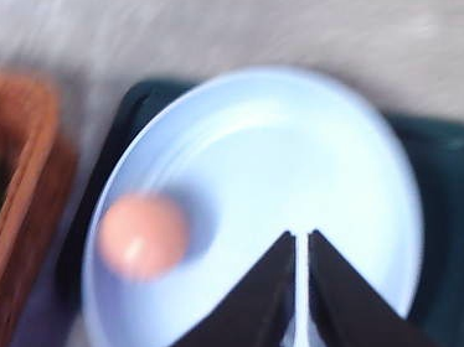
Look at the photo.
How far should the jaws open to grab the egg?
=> About 51 mm
